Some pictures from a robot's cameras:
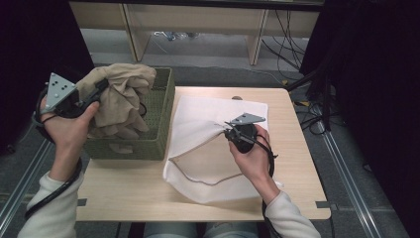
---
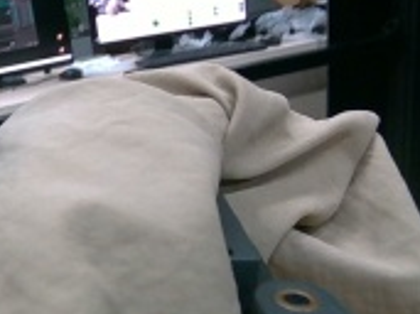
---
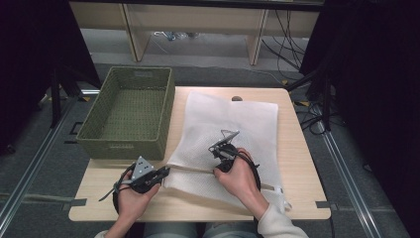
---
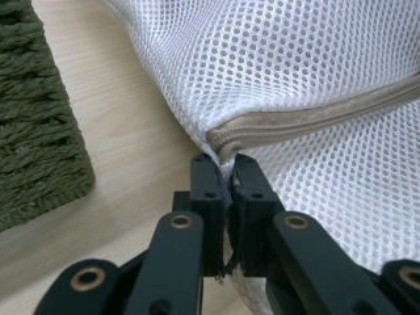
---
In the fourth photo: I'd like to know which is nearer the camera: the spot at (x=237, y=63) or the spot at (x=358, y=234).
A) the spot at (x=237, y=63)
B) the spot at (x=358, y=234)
B
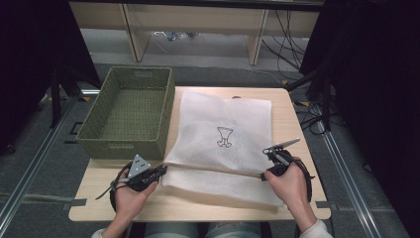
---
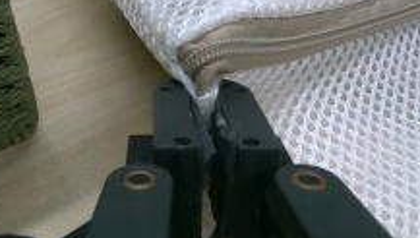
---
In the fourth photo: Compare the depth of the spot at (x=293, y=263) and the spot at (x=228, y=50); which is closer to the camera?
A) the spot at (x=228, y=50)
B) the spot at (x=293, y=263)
B
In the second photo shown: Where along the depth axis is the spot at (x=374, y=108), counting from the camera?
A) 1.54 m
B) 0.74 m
A
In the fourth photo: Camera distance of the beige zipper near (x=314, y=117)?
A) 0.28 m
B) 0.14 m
B
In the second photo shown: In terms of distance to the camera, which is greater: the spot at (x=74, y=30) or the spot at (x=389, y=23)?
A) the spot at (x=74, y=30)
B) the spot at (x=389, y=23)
A
